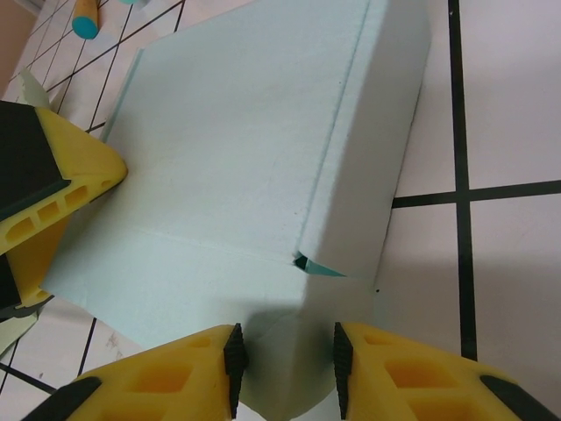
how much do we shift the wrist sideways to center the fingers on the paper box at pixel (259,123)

Close to 0.009 meters to the left.

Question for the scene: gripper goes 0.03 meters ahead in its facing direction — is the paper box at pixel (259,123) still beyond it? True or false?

True

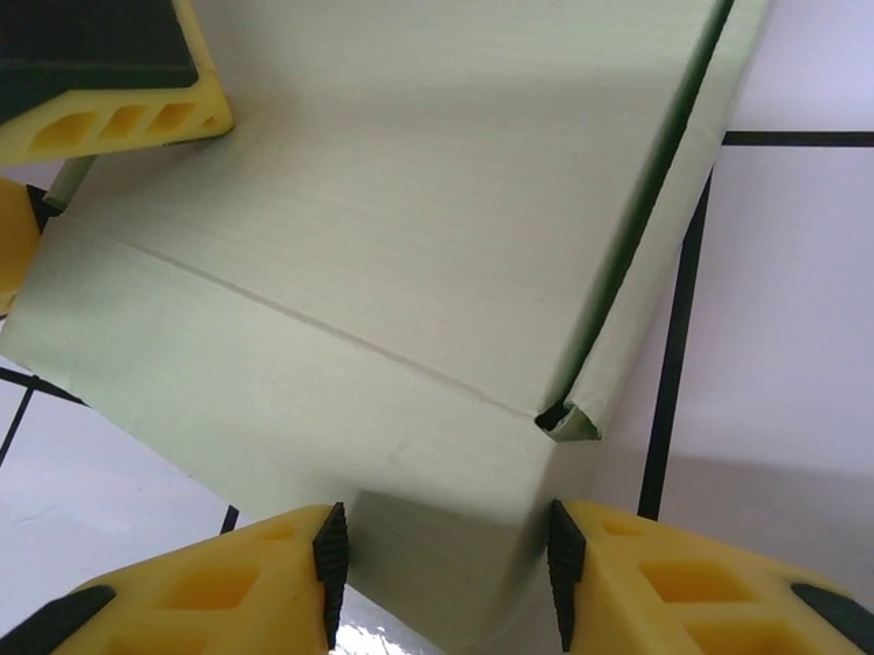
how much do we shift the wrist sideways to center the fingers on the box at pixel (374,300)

Close to 0.014 meters to the left.

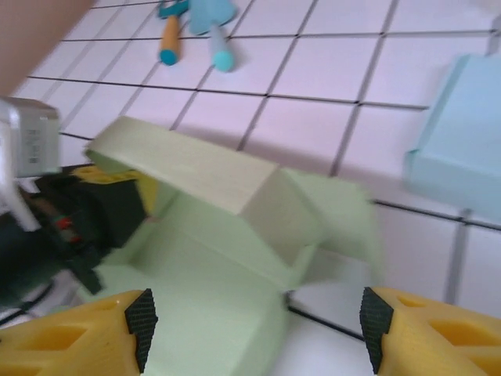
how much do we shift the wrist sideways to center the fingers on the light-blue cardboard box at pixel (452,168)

Close to 0.130 meters to the right.

